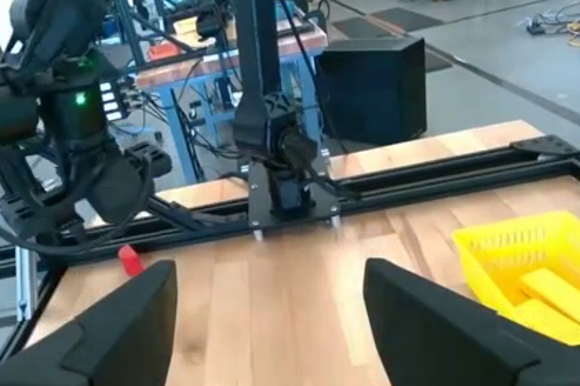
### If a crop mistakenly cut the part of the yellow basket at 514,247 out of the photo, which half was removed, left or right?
right

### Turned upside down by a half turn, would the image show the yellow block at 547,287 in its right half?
no

